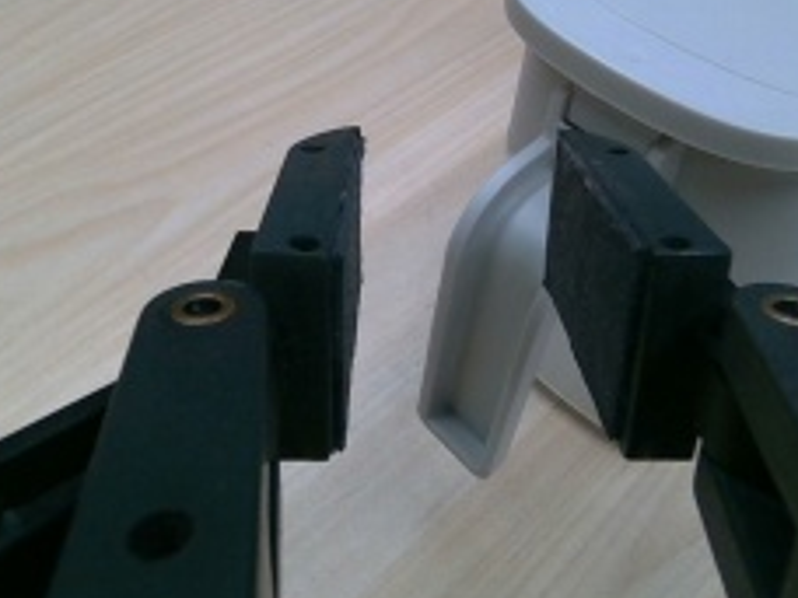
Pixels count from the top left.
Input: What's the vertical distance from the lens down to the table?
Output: The camera is at 0.185 m.
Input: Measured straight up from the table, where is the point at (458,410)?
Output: It's 0.030 m up.
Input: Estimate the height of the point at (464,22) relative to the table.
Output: Its height is 0.000 m.
